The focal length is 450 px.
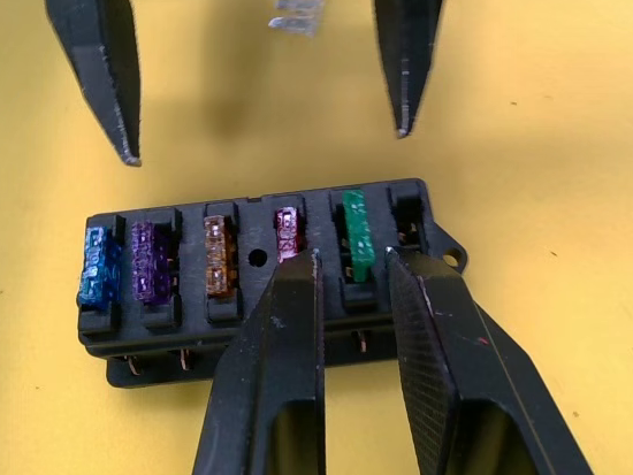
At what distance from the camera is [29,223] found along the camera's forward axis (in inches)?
5.77

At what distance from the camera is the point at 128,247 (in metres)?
0.12

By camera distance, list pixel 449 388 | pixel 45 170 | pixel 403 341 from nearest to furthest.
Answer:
pixel 449 388 → pixel 403 341 → pixel 45 170

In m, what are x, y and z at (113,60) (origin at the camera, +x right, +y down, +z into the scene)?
(-0.052, -0.045, 0.111)

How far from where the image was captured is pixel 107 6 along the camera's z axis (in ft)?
0.36

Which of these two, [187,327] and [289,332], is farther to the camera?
[187,327]

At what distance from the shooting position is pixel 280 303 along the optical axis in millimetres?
74

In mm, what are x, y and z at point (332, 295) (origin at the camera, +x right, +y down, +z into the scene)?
(4, 14, 112)

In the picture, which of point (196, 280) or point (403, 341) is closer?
point (403, 341)

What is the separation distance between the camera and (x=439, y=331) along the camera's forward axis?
0.07m

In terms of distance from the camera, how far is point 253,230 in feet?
0.39

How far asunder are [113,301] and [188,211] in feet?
0.10

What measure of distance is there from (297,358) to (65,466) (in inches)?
3.93

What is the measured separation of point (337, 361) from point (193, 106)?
0.10 metres

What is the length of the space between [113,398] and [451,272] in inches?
4.08

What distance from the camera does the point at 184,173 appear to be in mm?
151

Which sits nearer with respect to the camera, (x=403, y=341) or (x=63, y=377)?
(x=403, y=341)

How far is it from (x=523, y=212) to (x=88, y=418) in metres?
0.14

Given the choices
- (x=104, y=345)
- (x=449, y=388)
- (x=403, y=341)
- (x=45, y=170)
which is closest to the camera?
(x=449, y=388)

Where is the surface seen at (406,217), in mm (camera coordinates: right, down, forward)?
(25, -5, 122)

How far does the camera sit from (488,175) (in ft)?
0.47

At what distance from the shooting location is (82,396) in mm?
129

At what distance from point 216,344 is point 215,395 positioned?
0.05 meters
